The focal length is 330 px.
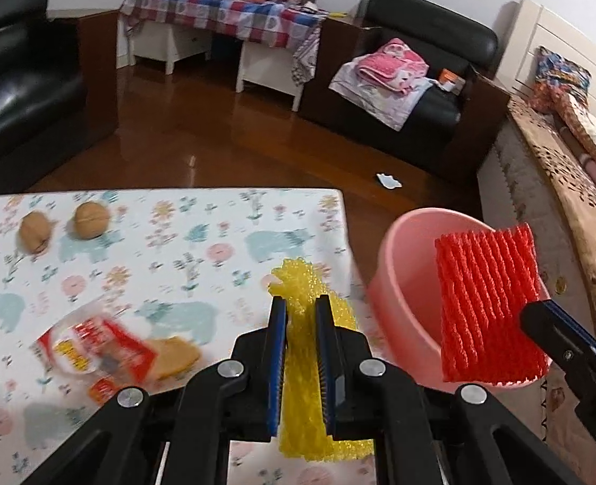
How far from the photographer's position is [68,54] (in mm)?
790

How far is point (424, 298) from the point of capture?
438mm

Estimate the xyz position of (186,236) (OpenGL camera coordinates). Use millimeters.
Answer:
(-105, 4, -296)

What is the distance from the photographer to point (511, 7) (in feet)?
4.140

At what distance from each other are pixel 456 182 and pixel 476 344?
4.886 ft

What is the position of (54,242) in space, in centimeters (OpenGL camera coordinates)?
(-23.1, -0.4, -24.9)

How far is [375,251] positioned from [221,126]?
0.900 m

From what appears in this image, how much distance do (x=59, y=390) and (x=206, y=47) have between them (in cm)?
230.5

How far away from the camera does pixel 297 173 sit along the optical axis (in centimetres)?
125.9

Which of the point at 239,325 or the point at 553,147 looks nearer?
the point at 239,325

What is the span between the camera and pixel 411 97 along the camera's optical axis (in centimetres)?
125.2

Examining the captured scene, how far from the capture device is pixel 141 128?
4.166 ft

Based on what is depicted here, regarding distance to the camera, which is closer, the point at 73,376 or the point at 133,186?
the point at 73,376

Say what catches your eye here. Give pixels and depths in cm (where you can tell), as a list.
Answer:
- yellow foam fruit net (305, 391)
- checked side table (220, 13): 134.3 cm
- floral table (199, 247): 29.2 cm
- red net (488, 306)
- bin (411, 268): 40.4 cm

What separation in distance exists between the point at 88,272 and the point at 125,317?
0.059 meters

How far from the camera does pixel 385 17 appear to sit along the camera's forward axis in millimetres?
1485

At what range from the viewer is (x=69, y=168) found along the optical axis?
99.2cm

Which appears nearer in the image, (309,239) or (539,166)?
(309,239)
